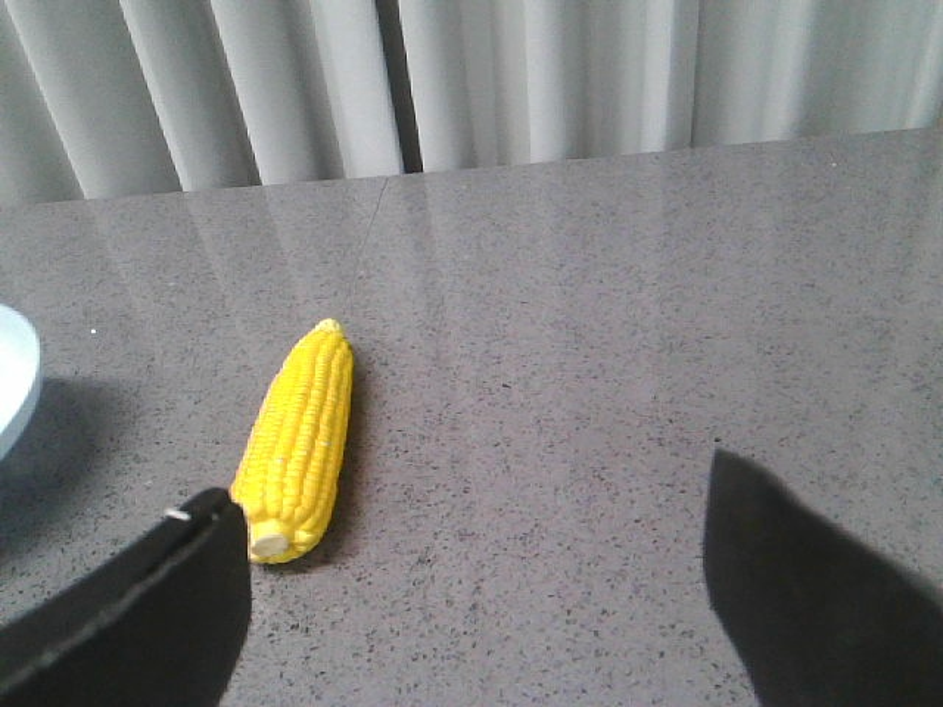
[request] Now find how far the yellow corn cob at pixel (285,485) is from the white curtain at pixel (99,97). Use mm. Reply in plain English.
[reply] About 572 mm.
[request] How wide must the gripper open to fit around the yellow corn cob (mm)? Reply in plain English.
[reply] Probably around 46 mm.
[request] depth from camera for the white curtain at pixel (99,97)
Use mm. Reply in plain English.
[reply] The white curtain at pixel (99,97) sits about 727 mm away.
